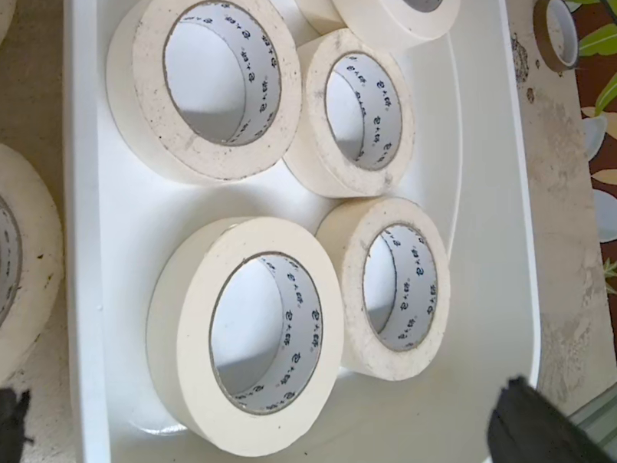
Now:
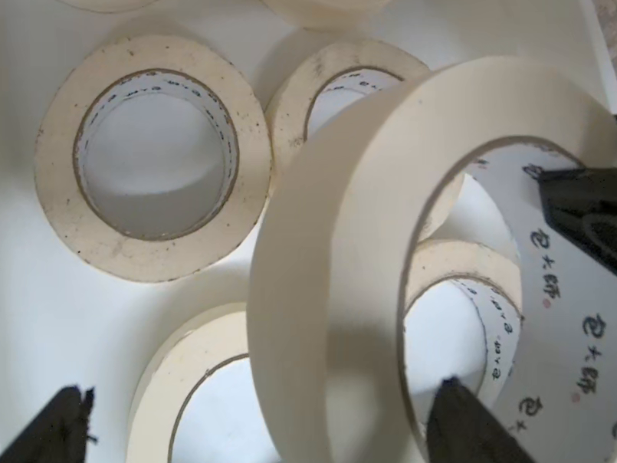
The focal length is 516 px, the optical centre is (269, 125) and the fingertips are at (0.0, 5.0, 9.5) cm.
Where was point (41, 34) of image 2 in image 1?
out of view
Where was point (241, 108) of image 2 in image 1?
[286, 56]
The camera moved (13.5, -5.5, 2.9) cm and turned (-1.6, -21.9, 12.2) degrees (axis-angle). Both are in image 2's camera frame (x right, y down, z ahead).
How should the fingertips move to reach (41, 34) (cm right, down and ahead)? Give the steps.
Same point in image 1: out of view, so can't triangulate
Depth by eye ~ 28.6 cm
Right of the camera ~ -12.7 cm
Down from the camera ~ -4.8 cm
From the fingertips = (right, down, depth) - fingertips = (-12.7, -4.8, 28.6) - (0.0, 5.0, 9.5) = (-12.7, -9.8, 19.1) cm
Is that point where the fingertips would close? no
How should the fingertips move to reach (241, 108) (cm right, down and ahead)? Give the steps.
Same point in image 1: (286, 56)
Lens distortion: small
Without the rotation = (286, 56) rotated by (1.6, 21.9, -12.2) degrees = (476, 10)
Disparity in x = 476 - 241 = 235 px
Pixels from centre = 476 - 269 = 207 px
Depth = (focal length * move right - pixels from centre * move ahead) / disparity = (516 * 13.5 - 207 * 2.9) / 235 = (6966 - 600.3) / 235 = 6365.7 / 235 = 27.1 cm
Right of the camera = (x - centre x) * depth / focal length = (241 - 269) * 27.1 / 516 = -1.5 cm
Down from the camera = (y - centre y) * depth / focal length = (108 - 125) * 27.1 / 516 = -0.9 cm
From the fingertips = (right, down, depth) - fingertips = (-1.5, -0.9, 27.1) - (0.0, 5.0, 9.5) = (-1.5, -5.9, 17.6) cm
Is that point where the fingertips would close? no
